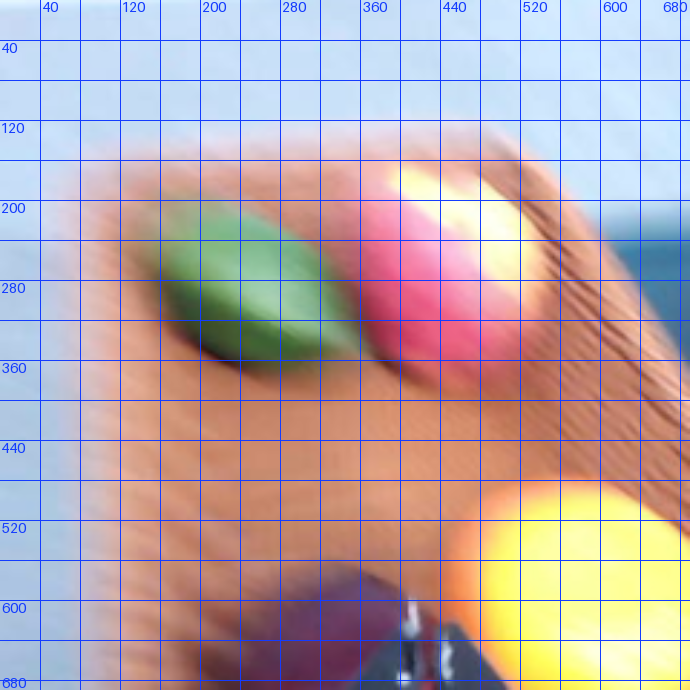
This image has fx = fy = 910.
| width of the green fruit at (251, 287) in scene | 2 inches |
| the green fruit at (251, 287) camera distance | 13 inches |
